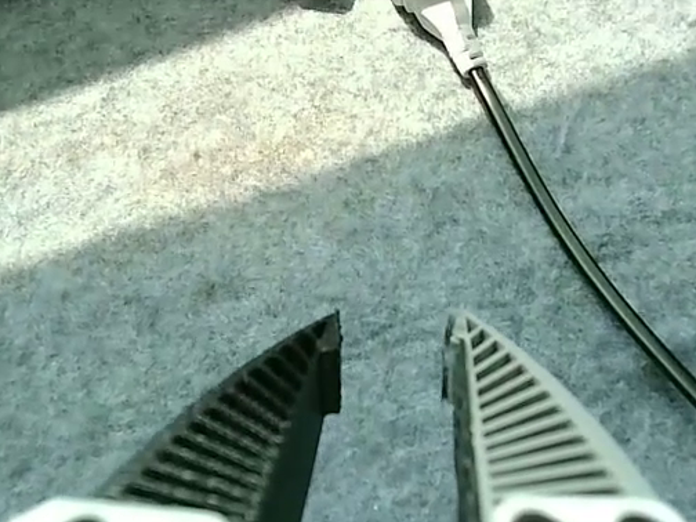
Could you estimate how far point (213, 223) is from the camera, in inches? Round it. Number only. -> 8
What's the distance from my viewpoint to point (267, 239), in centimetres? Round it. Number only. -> 20
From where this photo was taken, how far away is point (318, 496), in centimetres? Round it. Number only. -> 17
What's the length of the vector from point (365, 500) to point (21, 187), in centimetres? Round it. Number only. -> 16
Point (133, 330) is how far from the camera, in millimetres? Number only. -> 196
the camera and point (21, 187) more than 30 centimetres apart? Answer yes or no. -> no
